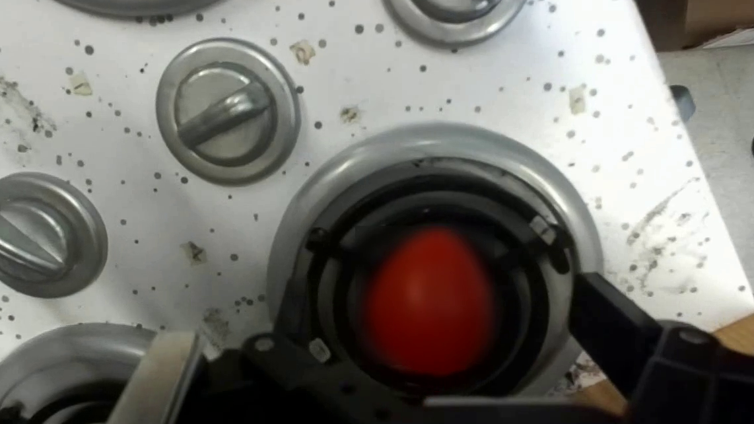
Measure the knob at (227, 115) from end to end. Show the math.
Physical span ≈ 5.3 cm
Edges: (221, 38), (233, 183)
Span in the image = √((233 - 221)² + (183 - 38)²) = 145 px
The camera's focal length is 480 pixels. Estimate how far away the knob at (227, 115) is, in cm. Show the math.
Distance = focal length × physical span / span in the image = 480 × 5.3 / 145 = 17.5 cm
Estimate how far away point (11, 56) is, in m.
0.185
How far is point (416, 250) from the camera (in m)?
0.169
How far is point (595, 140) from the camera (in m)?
0.186
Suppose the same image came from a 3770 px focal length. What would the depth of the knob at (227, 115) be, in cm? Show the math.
Distance = focal length × physical span / span in the image = 3770 × 5.3 / 145 = 137.8 cm
